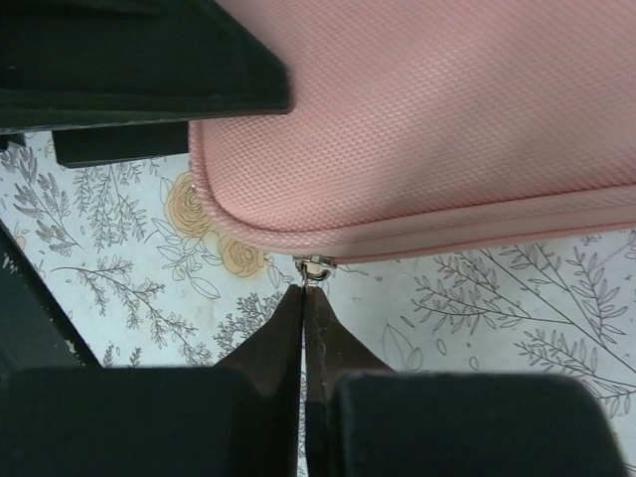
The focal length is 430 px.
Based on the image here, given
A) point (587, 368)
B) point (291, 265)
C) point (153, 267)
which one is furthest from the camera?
point (153, 267)

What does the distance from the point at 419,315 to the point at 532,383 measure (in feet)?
0.570

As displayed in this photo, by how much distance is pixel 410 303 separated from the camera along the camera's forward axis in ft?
0.670

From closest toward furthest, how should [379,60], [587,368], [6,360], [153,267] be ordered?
1. [379,60]
2. [587,368]
3. [153,267]
4. [6,360]

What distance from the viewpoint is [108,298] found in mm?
256

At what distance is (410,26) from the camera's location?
0.108 m

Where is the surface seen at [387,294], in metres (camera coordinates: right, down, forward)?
(0.033, 0.027, 0.208)

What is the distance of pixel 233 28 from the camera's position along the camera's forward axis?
0.346 ft

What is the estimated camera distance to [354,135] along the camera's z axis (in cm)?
11.3

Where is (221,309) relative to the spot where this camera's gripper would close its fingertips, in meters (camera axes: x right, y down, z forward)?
(-0.048, 0.019, 0.084)

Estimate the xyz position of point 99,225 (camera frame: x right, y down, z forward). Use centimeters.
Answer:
(-13.5, -0.8, 26.2)

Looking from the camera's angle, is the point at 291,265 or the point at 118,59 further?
the point at 291,265

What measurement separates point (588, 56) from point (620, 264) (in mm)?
119

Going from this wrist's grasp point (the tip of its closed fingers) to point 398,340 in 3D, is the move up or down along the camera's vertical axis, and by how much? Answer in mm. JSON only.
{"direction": "down", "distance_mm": 28}

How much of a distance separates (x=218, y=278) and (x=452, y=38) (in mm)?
173

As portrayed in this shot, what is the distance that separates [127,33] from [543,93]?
0.314 feet

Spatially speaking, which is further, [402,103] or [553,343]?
[553,343]

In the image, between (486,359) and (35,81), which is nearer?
(35,81)

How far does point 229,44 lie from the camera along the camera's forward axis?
0.105m

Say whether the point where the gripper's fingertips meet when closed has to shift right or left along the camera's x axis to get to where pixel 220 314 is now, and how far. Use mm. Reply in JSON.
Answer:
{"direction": "left", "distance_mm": 49}

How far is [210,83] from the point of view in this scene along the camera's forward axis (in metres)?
0.104

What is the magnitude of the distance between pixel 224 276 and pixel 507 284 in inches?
5.59

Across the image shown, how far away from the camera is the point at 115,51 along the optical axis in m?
0.096

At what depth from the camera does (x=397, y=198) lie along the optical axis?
115 millimetres

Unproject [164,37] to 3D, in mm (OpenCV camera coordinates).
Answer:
(-36, -47, 100)

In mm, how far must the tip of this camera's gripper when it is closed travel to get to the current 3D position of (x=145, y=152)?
88

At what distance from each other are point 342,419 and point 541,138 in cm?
9.3
